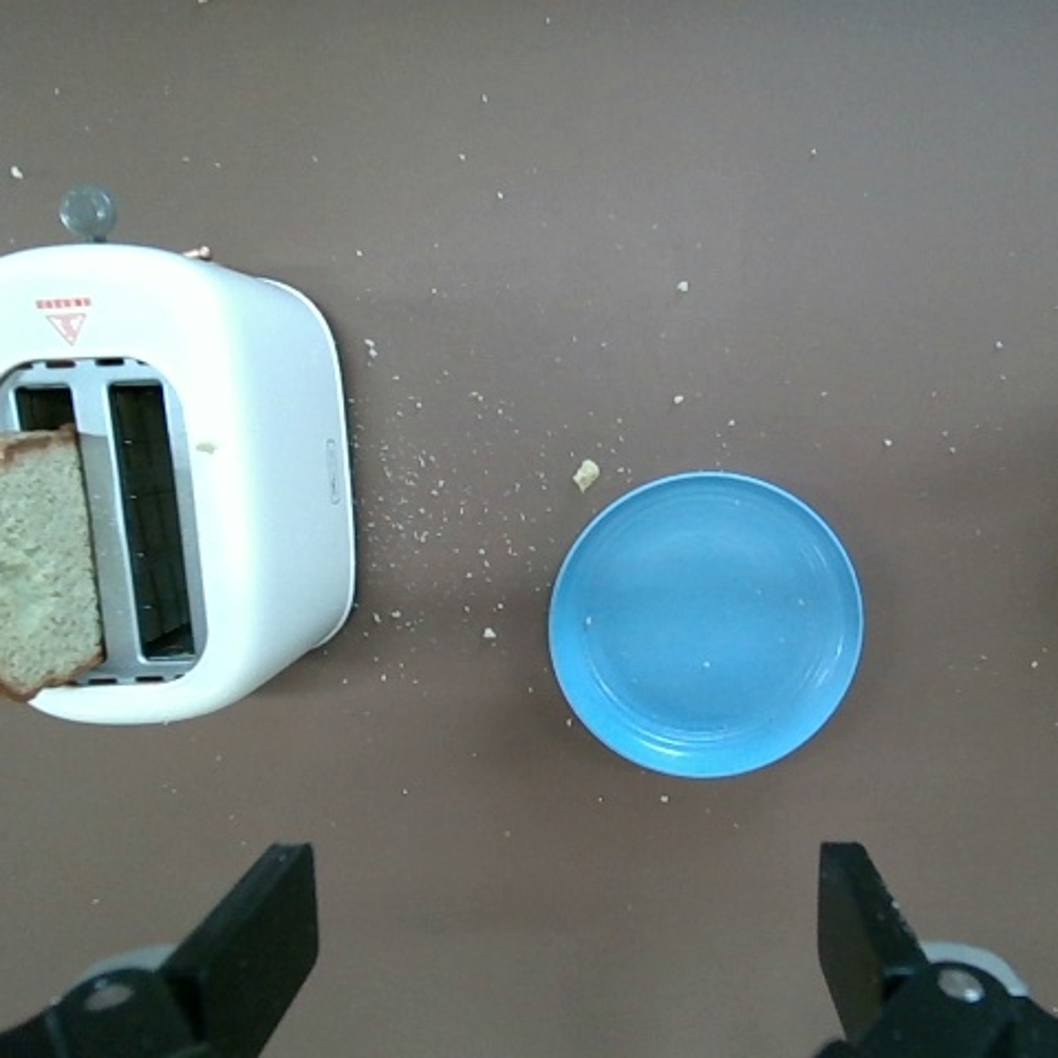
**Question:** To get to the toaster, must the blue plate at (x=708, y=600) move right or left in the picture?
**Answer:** Left.

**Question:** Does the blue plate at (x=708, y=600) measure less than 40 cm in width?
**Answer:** Yes.

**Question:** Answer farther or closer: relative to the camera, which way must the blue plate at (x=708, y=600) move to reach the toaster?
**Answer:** Closer.

